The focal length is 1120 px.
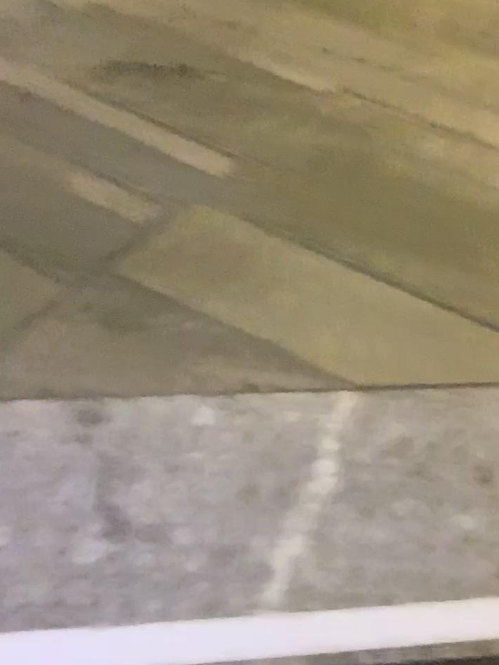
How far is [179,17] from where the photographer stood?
6.46 feet

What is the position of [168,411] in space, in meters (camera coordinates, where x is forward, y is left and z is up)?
(1.21, 0.09, -0.08)

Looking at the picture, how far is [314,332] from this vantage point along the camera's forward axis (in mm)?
1333

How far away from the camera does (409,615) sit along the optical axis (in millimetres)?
1021

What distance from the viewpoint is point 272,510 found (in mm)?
1109

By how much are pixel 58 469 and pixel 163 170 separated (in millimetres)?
591

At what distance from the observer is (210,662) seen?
96 cm

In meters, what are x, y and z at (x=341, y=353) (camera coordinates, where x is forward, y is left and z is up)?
(1.31, -0.11, -0.02)

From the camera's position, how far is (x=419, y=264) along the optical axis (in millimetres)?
1466

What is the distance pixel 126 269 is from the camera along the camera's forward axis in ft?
4.58

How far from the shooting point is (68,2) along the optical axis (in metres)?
1.97

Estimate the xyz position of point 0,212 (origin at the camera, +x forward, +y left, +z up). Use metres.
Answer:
(1.47, 0.32, 0.15)

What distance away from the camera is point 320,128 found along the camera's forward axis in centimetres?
173
